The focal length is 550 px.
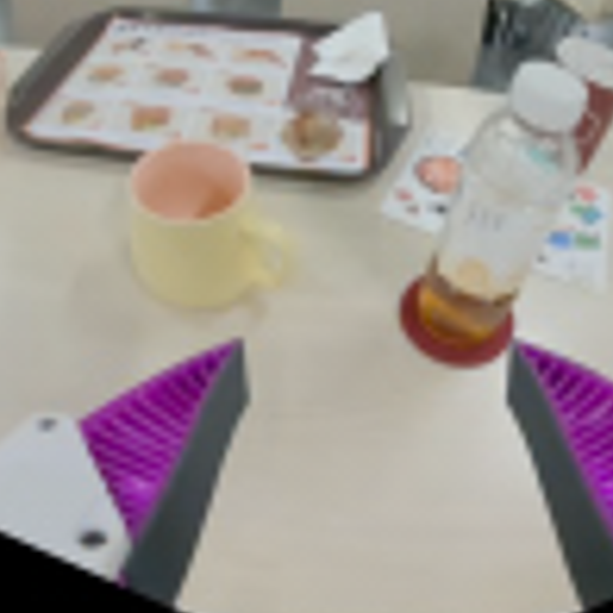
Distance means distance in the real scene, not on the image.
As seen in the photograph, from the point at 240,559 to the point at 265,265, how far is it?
0.208 metres

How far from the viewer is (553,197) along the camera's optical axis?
0.268m

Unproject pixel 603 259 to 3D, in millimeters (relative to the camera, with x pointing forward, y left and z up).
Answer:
(448, -268, 30)

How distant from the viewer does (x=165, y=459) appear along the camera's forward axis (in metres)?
0.110

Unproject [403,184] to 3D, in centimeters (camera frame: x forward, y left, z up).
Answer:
(49.5, -9.0, 11.2)

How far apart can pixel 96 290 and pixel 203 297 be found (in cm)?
9.2

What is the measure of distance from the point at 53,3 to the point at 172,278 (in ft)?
2.356

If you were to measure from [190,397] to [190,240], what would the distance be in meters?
0.221

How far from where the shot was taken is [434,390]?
372 mm

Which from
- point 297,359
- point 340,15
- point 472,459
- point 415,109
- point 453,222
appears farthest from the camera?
point 340,15

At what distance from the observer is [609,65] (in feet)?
1.425

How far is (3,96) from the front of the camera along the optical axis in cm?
51.5

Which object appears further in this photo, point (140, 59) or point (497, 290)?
point (140, 59)

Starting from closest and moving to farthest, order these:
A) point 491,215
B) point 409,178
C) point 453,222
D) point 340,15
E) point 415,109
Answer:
point 491,215 → point 453,222 → point 409,178 → point 415,109 → point 340,15

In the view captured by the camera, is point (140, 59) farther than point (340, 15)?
No

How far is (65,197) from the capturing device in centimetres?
46.0

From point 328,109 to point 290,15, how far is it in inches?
12.97

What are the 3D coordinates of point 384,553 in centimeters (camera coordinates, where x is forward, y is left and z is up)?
(30.4, -4.0, -15.3)

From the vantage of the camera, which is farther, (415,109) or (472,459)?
(415,109)

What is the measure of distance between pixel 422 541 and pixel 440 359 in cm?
13.6

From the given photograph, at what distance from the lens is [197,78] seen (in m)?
0.567

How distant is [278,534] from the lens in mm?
310

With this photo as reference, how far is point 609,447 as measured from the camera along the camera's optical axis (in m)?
0.099
